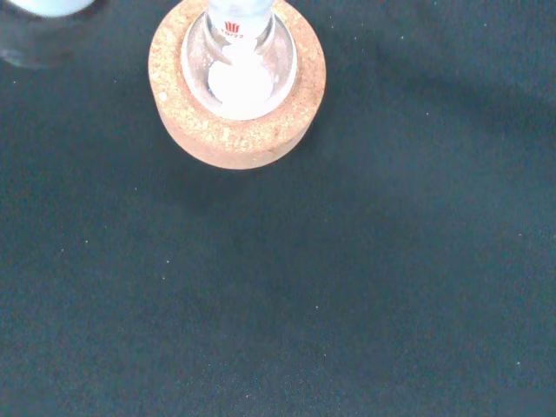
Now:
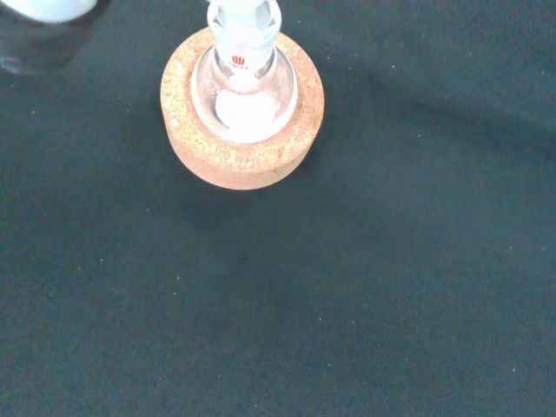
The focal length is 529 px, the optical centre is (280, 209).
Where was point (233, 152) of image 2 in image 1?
[226, 130]
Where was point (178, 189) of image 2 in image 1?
[168, 168]
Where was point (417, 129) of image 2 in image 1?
[425, 107]
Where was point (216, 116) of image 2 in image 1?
[209, 90]
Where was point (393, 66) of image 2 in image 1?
[401, 37]
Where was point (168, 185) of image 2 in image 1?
[158, 163]
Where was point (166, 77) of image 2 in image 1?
[155, 46]
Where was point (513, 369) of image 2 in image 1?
[518, 362]
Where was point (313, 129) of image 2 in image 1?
[313, 106]
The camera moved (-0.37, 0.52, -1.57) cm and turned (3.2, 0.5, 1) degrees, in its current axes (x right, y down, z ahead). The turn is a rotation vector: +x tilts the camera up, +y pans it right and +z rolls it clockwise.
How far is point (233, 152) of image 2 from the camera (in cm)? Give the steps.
In image 1: (226, 130)
Lens distortion: small
With the camera's turn undone = (226, 130) rotated by (-3.2, -0.5, -1) degrees = (221, 161)
Parallax in x = 221 - 233 = -12 px
Pixels from centre = 221 - 280 = -59 px
Depth = (focal length · move right - pixels from centre · move ahead) / parallax = (529 · (-0.37) - (-59) · (-1.57)) / (-12) = (-195.73 - 92.63) / (-12) = -288.36 / (-12) = 24.0 cm
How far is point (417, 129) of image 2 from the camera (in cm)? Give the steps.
In image 1: (425, 107)
Lens distortion: small
With the camera's turn undone = (425, 107) rotated by (-3.2, -0.5, -1) degrees = (417, 135)
Parallax in y = 135 - 129 = 6 px, too small to triangulate
Depth ≈ 29.6 cm
